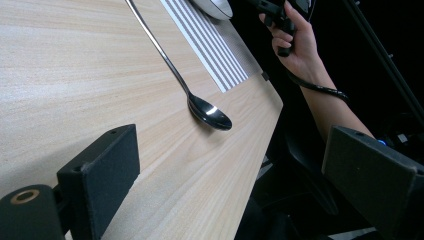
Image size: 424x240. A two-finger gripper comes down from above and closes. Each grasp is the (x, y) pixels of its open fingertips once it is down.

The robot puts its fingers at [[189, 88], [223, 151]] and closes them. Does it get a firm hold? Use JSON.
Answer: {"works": false, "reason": "slips"}

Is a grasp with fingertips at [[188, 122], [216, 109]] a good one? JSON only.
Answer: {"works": true}

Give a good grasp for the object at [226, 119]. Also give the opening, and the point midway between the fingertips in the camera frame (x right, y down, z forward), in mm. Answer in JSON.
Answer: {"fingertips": [[202, 148], [206, 92]], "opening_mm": 76, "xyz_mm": [-7, -3, 210]}

